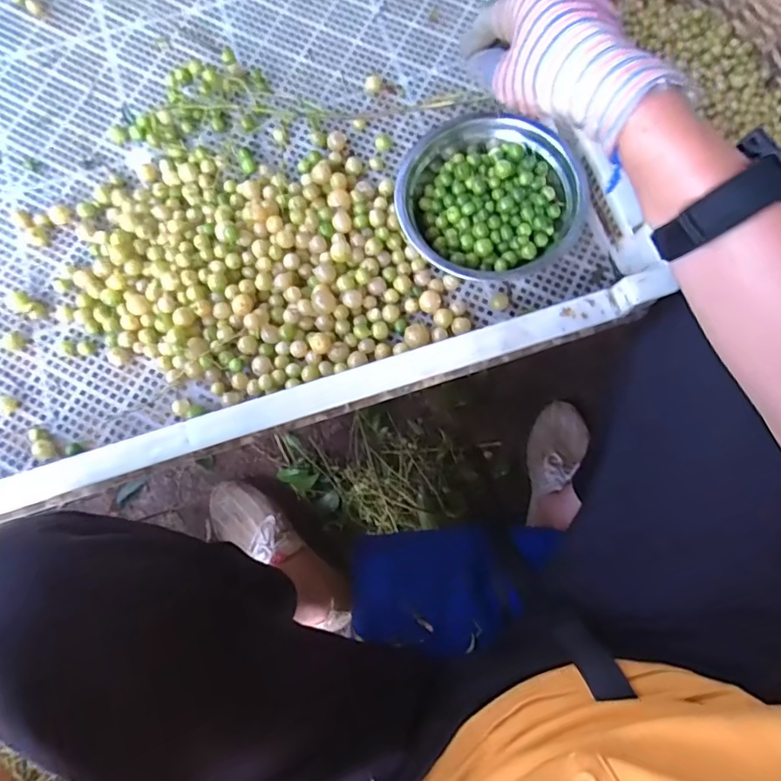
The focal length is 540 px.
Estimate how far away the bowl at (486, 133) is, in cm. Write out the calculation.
Edges: (393, 196), (588, 196)
Physical size ≈ 16.3 cm
Apparent size = 588 − 393 = 195 px
Distance from the camera = focal length × physical size / apparent size = 540 × 16.3 / 195 = 45.1 cm
